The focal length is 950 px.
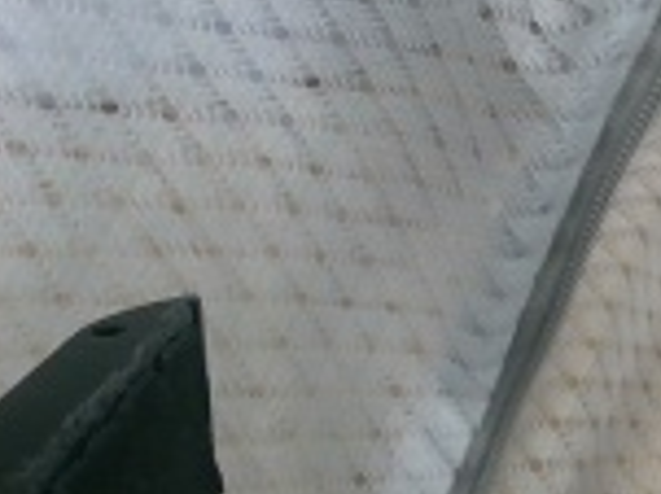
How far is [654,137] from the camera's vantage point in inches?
7.19

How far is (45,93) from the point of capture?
0.192 m

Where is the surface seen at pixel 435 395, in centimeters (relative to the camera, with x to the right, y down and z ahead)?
(1.8, 2.5, 15.8)

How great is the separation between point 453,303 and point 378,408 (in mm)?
23

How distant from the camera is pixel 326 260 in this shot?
0.172 m

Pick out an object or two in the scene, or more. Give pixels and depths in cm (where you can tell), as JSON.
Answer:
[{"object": "mesh", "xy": [111, 54]}, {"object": "zipper", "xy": [597, 207], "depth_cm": 17.5}]

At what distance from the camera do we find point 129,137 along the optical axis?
0.186 m

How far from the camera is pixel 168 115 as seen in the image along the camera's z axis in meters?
0.189

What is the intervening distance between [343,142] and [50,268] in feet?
0.186

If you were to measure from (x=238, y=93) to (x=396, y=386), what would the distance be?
6.8 cm

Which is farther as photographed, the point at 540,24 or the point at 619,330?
the point at 540,24

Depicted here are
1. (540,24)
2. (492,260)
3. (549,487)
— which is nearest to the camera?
(549,487)

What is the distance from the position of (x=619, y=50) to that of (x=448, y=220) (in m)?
0.055

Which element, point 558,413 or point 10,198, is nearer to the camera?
point 558,413

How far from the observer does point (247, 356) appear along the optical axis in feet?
0.537

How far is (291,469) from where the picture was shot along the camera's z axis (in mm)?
153

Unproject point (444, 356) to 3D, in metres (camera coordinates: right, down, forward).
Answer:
(0.020, 0.019, 0.162)

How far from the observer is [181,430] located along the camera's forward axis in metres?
0.094
